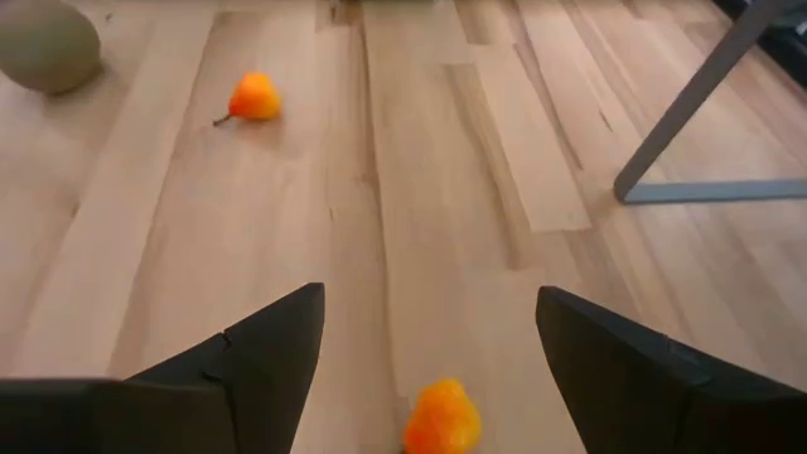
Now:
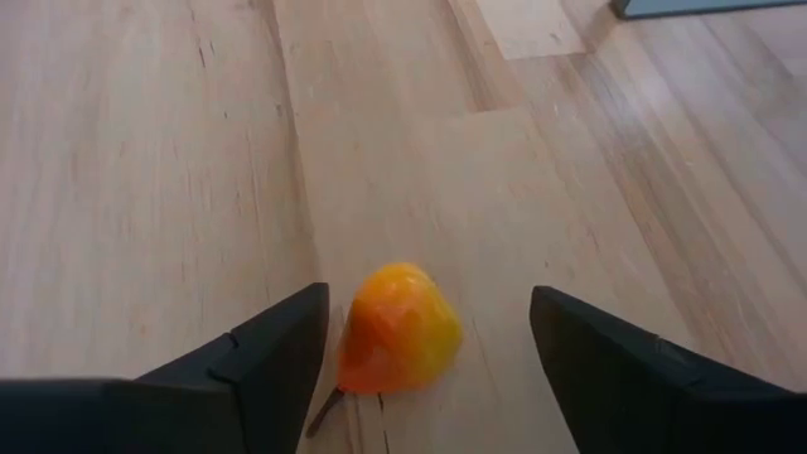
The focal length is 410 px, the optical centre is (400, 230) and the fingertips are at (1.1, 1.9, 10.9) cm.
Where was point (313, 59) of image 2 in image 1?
[402, 223]
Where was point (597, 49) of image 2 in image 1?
[600, 227]
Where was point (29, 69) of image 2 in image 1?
[231, 220]
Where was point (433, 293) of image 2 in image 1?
[468, 404]
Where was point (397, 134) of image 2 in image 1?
[453, 283]
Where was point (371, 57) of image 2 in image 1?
[440, 224]
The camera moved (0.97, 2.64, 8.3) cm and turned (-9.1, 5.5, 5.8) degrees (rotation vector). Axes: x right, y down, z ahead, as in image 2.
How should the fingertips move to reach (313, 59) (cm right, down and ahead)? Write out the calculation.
Same point in image 1: (402, 223)
Lens distortion: small
Without the rotation = (402, 223) rotated by (9.1, -5.5, -5.8) degrees = (358, 159)
Disparity in y = 159 - 59 = 100 px
Pixels from centre = 159 - 230 = -71 px
Depth = (focal length * move down - pixels from centre * move ahead) / disparity = (410 * 2.64 - (-71) * 8.3) / 100 = (1082.4 - (-589.3)) / 100 = 1671.7 / 100 = 16.7 cm
Right of the camera = (x - centre x) * depth / focal length = (313 - 400) * 16.7 / 410 = -3.5 cm
Down from the camera = (y - centre y) * depth / focal length = (59 - 230) * 16.7 / 410 = -7.0 cm
Offset = (right, down, depth) - fingertips = (-3.5, -7.0, 16.7) - (1.1, 1.9, 10.9) = (-4.6, -8.9, 5.8) cm
If I closed now, would that point be between the fingertips? no
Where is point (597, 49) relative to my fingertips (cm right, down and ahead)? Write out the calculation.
Same point in image 1: (600, 227)
Lens distortion: small
Without the rotation = (600, 227) rotated by (9.1, -5.5, -5.8) degrees = (552, 145)
Disparity in y = 145 - 49 = 96 px
Pixels from centre = 145 - 230 = -85 px
Depth = (focal length * move down - pixels from centre * move ahead) / disparity = (410 * 2.64 - (-85) * 8.3) / 96 = (1082.4 - (-705.5)) / 96 = 1787.9 / 96 = 18.6 cm
Right of the camera = (x - centre x) * depth / focal length = (597 - 400) * 18.6 / 410 = 8.9 cm
Down from the camera = (y - centre y) * depth / focal length = (49 - 230) * 18.6 / 410 = -8.2 cm
Offset = (right, down, depth) - fingertips = (8.9, -8.2, 18.6) - (1.1, 1.9, 10.9) = (7.8, -10.1, 7.7) cm
If I closed now, would that point be between the fingertips? no
